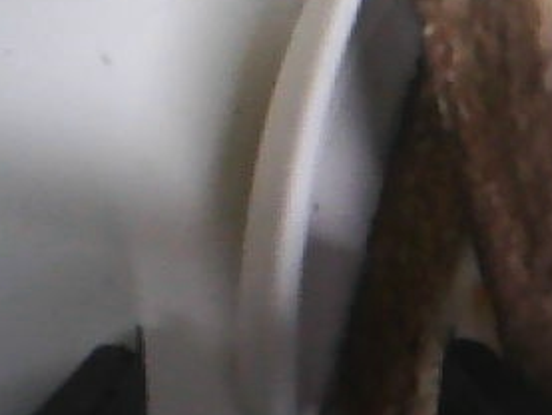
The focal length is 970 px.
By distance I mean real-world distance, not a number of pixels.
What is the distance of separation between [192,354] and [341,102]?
43 millimetres

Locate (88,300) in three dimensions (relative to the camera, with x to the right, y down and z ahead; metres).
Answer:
(-0.025, 0.012, 0.129)

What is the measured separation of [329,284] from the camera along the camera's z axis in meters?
0.147

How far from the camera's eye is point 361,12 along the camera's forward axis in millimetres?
147

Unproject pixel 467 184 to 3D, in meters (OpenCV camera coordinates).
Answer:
(0.024, -0.003, 0.123)

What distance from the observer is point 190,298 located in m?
0.141

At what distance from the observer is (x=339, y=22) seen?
11.7 cm

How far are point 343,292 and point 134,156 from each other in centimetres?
3.9

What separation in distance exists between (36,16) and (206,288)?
4.6 centimetres

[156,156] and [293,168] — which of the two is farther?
[156,156]

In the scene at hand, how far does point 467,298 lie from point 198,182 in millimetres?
41

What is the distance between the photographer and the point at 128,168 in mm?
133

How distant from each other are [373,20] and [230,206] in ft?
0.119

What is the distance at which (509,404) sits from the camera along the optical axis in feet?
0.335

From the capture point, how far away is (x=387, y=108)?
0.153 metres

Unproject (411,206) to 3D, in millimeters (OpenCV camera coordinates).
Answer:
(20, 0, 140)

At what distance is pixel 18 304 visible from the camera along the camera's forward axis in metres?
0.123

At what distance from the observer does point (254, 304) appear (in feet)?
0.387

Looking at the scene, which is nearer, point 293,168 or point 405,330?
point 293,168

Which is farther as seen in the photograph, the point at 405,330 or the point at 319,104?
the point at 405,330
